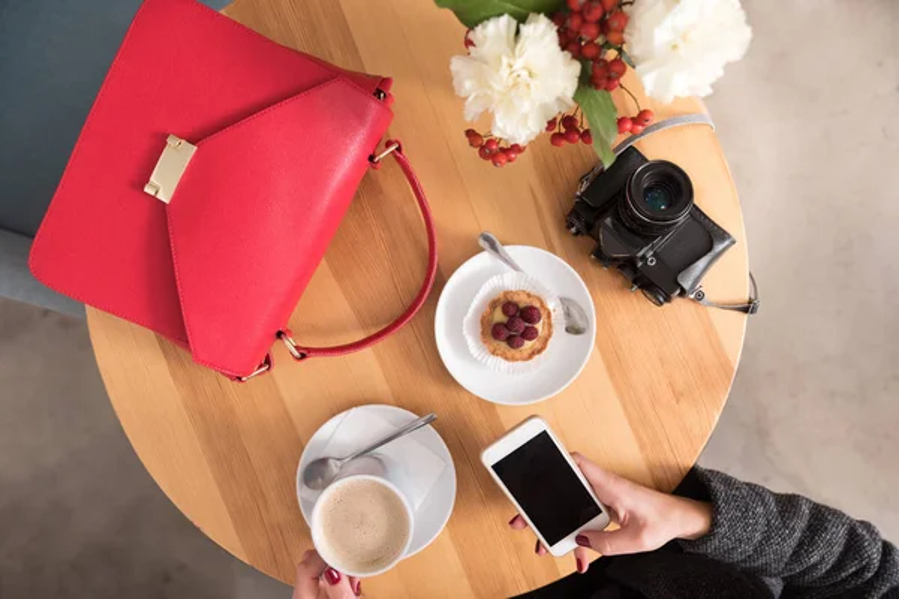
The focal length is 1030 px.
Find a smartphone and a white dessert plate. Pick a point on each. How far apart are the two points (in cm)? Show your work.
Smartphone: at (544, 485), depth ≈ 96.4 cm
White dessert plate: at (561, 342), depth ≈ 100.2 cm
Gap across the image ≈ 13.5 cm
Depth gap = 100.2 - 96.4 = 3.8 cm
Total distance = √(gap across the image² + depth gap²) = √(13.5² + 3.8²) = 14.0 cm
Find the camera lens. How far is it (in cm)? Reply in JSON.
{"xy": [657, 198], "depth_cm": 94.5}
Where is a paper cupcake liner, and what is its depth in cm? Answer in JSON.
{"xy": [486, 300], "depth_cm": 100.4}
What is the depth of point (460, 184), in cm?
101.8
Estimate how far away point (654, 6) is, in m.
0.732
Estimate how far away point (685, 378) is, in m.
1.015
